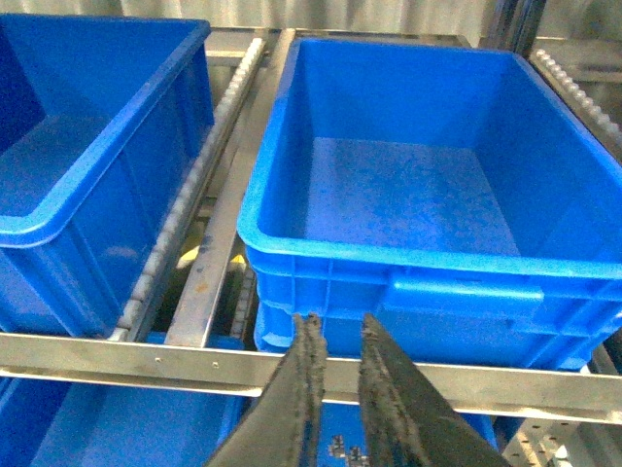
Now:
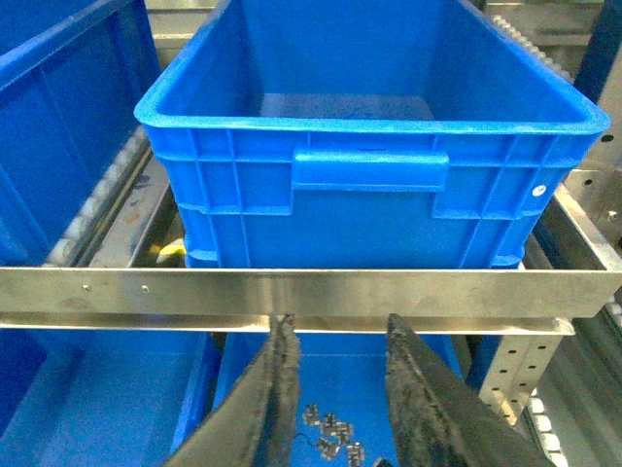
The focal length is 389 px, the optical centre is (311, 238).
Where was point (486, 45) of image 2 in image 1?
[558, 133]
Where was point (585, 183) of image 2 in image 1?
out of view
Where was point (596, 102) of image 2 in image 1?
out of view
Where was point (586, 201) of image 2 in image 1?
out of view
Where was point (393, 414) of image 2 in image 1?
on the gripper
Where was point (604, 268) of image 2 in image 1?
out of view
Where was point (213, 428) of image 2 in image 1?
on the gripper
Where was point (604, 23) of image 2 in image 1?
out of view
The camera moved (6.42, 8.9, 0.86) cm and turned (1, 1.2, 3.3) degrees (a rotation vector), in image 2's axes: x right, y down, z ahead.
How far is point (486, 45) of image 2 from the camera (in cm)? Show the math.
Same point in image 1: (558, 133)
Lens distortion: small
Without the rotation = (558, 133) rotated by (-1, -1.2, -3.3) degrees = (539, 128)
Parallax in y = 128 − 45 = 83 px
Pixels from centre = 128 − 238 = -110 px
Depth = (focal length × move down − pixels from centre × move ahead) ÷ parallax = (389 × 8.9 − (-110) × 0.86) ÷ 83 = (3462.1 − (-94.6)) ÷ 83 = 3556.7 ÷ 83 = 42.9 cm
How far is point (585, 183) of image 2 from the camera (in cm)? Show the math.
Same point in image 1: out of view, so can't triangulate
Estimated depth ≈ 44.2 cm
